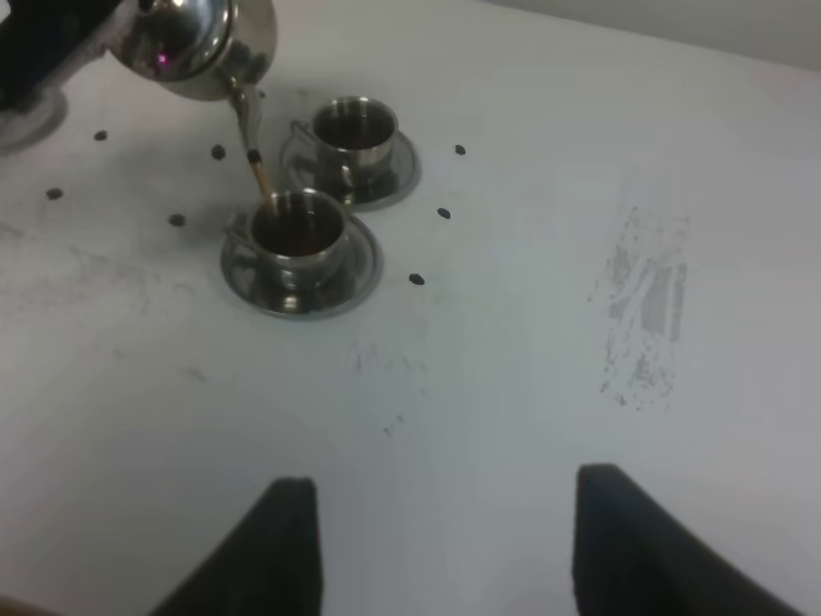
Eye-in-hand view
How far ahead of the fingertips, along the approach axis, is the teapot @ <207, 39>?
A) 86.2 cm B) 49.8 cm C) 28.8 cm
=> C) 28.8 cm
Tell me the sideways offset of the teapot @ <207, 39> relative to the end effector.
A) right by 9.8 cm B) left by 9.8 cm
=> B) left by 9.8 cm
